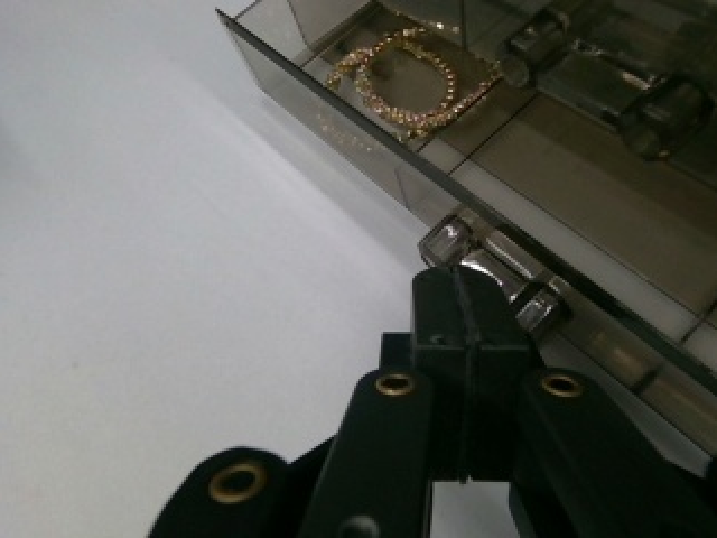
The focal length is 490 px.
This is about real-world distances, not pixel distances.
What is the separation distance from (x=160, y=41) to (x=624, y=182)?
19.2 cm

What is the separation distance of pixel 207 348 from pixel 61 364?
4.7cm

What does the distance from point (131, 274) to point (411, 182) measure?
0.099 meters

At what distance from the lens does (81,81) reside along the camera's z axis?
8.40 inches

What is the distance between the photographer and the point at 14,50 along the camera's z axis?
0.786 ft

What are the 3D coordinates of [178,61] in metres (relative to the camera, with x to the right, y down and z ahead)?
(-0.072, -0.083, 0.202)

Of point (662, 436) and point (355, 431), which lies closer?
point (355, 431)

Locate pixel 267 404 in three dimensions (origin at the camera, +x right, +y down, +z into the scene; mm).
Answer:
(-23, 34, 125)

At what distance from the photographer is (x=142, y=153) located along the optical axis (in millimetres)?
183

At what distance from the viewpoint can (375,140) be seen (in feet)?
0.350

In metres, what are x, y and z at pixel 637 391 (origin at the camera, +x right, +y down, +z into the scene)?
(0.051, 0.022, 0.085)

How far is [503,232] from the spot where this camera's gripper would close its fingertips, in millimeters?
29

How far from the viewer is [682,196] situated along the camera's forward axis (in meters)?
0.115

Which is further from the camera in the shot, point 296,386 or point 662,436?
point 296,386

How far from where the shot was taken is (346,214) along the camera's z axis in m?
0.145

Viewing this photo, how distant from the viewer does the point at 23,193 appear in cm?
19.0

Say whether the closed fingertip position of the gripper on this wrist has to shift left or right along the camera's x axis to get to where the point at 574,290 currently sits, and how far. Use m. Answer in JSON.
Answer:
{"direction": "right", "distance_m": 0.017}

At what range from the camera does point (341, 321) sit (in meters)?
0.130

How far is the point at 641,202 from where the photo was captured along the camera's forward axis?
0.118 meters

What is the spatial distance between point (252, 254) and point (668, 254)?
0.112 metres

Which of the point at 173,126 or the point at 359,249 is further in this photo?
the point at 173,126

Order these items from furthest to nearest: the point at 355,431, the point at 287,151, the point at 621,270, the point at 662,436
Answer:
the point at 287,151 → the point at 621,270 → the point at 662,436 → the point at 355,431

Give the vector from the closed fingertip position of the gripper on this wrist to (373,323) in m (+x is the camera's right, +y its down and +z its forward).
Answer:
(-0.015, 0.008, 0.015)

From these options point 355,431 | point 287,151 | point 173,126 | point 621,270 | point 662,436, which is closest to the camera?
point 355,431

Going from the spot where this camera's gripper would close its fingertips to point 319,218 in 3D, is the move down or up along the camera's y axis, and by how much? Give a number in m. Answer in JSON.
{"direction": "up", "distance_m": 0.022}

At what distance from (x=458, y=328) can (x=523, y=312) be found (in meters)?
0.016
